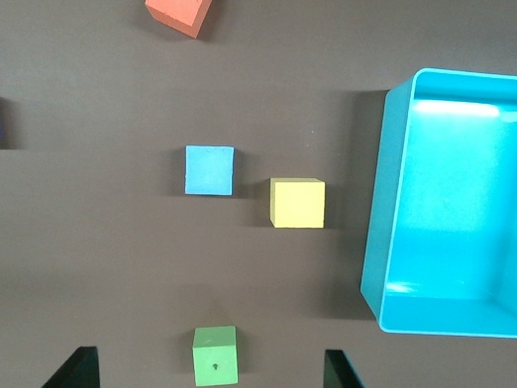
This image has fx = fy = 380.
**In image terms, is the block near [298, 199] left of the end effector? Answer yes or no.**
no

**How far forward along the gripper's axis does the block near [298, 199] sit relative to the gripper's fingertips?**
About 0.335 m, forward only.

